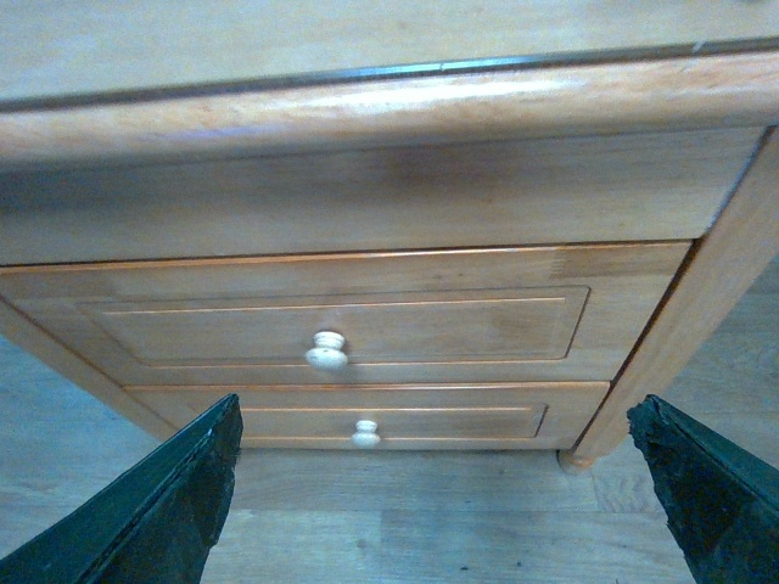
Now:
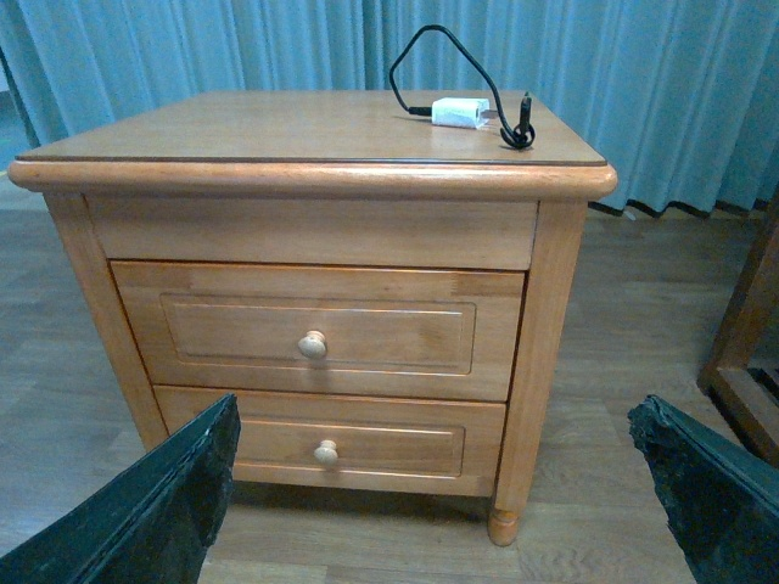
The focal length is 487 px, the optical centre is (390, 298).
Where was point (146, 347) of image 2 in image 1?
[92, 357]
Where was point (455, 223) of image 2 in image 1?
[578, 175]
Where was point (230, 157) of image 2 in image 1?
[83, 93]
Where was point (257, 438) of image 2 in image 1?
[276, 421]
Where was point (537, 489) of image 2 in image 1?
hidden
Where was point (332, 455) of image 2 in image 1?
[373, 439]
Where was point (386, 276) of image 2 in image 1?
[437, 261]
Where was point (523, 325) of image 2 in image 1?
[668, 307]
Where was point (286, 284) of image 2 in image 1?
[268, 280]
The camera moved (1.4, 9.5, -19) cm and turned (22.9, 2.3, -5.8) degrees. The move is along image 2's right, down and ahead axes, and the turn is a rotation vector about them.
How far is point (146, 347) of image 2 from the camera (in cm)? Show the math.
Same point in image 1: (92, 357)
Lens distortion: small
Corrected for the turn = (92, 357) rotated by (-22.9, -2.3, 5.8) degrees = (7, 542)
Shift in y = 542 - 347 = 195 px
Pixels from centre = 542 - 298 = 244 px
Depth = (focal length * move down - pixels from centre * move ahead) / shift = (487 * 9.5 - 244 * (-19)) / 195 = (4626.5 - (-4636)) / 195 = 9262.5 / 195 = 47.5 cm
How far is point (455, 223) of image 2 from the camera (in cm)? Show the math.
Same point in image 1: (578, 175)
Lens distortion: small
Corrected for the turn = (578, 175) rotated by (-22.9, -2.3, 5.8) degrees = (555, 391)
Shift in y = 391 - 223 = 168 px
Pixels from centre = 391 - 298 = 93 px
Depth = (focal length * move down - pixels from centre * move ahead) / shift = (487 * 9.5 - 93 * (-19)) / 168 = (4626.5 - (-1767)) / 168 = 6393.5 / 168 = 38.1 cm
